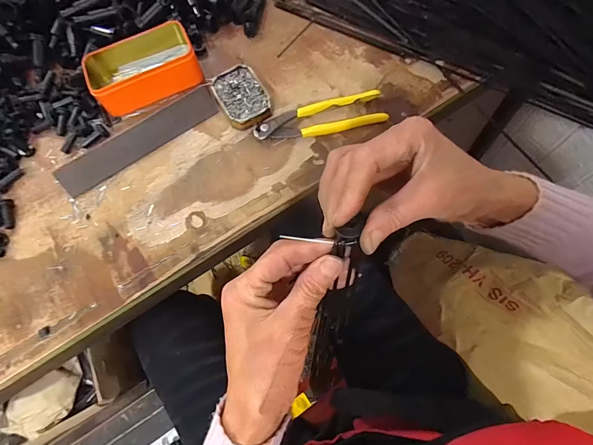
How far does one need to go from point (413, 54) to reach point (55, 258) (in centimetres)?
51.9

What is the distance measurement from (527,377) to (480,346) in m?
0.094

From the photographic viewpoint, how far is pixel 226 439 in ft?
0.708

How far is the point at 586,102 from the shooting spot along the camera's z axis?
40.8 cm

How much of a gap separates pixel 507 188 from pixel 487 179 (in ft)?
0.065

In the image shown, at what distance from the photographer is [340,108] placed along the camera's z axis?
17.56 inches

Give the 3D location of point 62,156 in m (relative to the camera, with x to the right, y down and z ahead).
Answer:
(-0.316, -0.088, 0.456)

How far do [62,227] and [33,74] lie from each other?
10.04 inches

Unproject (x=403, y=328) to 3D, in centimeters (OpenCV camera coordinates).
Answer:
(16.1, 15.9, 51.9)

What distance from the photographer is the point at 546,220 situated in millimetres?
330

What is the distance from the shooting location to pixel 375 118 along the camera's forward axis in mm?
431

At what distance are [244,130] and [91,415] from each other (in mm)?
829

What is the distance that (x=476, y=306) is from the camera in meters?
0.748

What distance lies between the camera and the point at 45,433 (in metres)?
0.788

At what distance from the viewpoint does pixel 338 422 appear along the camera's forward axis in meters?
0.475

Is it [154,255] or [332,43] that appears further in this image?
[332,43]

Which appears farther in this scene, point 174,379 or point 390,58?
point 390,58

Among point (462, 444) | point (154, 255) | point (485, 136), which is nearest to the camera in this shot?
point (462, 444)

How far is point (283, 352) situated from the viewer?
0.699 ft

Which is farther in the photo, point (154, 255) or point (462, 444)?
point (154, 255)

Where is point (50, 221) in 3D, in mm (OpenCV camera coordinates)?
(-307, -1, 422)

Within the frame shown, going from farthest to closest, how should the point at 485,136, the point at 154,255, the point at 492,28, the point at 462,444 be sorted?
1. the point at 485,136
2. the point at 492,28
3. the point at 154,255
4. the point at 462,444

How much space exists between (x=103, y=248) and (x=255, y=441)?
29.9 centimetres
